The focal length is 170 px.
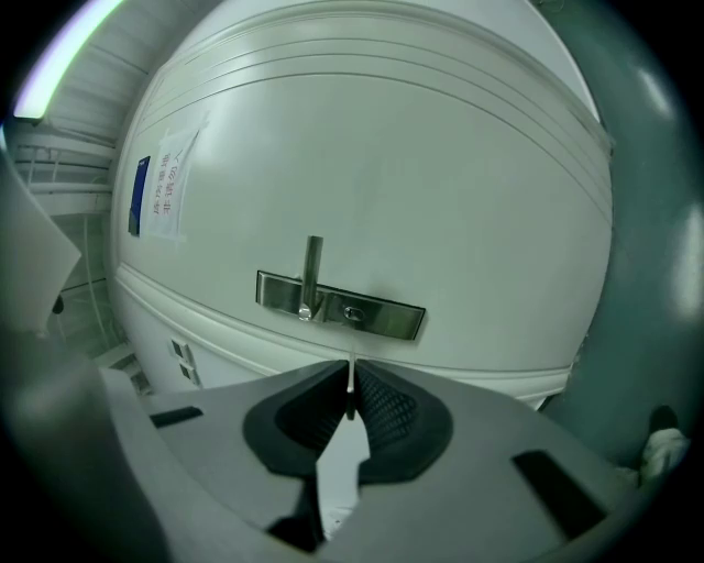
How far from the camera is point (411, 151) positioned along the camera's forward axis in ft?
0.77

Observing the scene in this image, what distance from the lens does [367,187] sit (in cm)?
25.4

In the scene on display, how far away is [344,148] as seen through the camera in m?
0.24

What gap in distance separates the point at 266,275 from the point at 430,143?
1.252 ft

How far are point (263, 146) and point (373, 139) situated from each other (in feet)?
0.69

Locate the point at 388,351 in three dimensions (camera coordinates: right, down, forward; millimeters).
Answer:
(72, 146, 319)

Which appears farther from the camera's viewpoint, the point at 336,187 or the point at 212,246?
the point at 212,246

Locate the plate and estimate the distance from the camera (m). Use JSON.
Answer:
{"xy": [378, 315], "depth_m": 0.292}

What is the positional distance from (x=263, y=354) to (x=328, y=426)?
12.77 inches

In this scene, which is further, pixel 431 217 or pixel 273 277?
pixel 273 277

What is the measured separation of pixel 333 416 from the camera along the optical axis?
83mm

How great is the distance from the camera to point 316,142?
0.794 feet

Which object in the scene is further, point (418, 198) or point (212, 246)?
point (212, 246)

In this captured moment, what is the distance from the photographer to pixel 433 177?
24.0 centimetres

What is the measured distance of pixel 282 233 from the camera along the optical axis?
0.28m

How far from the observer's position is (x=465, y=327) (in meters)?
0.29

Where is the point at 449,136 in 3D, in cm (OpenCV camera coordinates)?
(17.2, -25.7, 21.8)

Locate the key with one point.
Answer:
[350,385]

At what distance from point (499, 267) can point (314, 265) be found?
341mm
